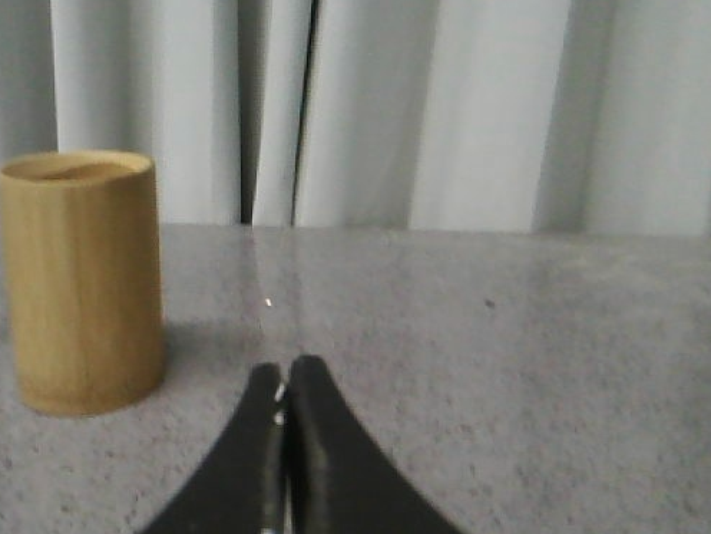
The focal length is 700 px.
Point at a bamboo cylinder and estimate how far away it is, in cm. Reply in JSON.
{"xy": [79, 211], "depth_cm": 33.8}
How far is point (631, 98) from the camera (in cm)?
67.7
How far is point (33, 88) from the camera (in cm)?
73.0
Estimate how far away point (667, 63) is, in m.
0.657
